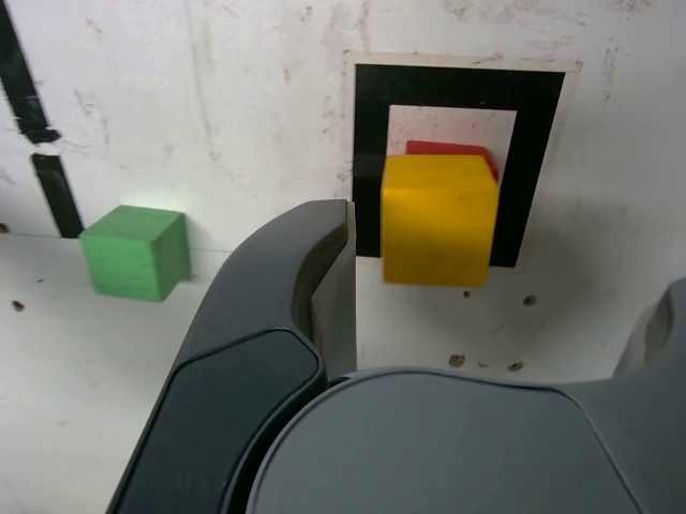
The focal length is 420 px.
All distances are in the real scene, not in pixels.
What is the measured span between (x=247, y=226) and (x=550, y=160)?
0.17 meters

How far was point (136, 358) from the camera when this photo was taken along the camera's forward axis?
1.051ft

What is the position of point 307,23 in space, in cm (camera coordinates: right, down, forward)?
(-1.5, -10.7, 18.8)

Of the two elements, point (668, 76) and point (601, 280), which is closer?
point (668, 76)

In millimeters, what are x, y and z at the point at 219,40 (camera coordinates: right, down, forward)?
(-57, -103, 197)

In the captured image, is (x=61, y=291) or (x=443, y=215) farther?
(x=61, y=291)

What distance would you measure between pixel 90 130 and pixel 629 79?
10.61 inches

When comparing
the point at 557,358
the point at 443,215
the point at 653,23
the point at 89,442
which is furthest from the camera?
the point at 89,442

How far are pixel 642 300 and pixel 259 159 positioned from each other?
23.3 centimetres

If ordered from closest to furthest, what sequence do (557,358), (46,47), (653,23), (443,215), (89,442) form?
(443,215), (653,23), (46,47), (557,358), (89,442)

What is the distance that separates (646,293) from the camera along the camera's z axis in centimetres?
23.9

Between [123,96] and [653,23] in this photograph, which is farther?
[123,96]

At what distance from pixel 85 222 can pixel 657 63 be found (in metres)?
0.31

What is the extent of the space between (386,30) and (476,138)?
0.218 feet

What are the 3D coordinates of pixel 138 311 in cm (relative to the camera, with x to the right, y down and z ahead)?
(-14.2, 3.8, 29.4)

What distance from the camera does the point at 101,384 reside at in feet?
1.12

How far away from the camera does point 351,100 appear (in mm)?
204

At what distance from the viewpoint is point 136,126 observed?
0.734ft

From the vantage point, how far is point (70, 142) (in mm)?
233

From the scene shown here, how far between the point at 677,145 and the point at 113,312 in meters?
0.35

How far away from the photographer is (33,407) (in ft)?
1.22

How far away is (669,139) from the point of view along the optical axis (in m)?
0.20

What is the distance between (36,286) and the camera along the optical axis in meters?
0.29
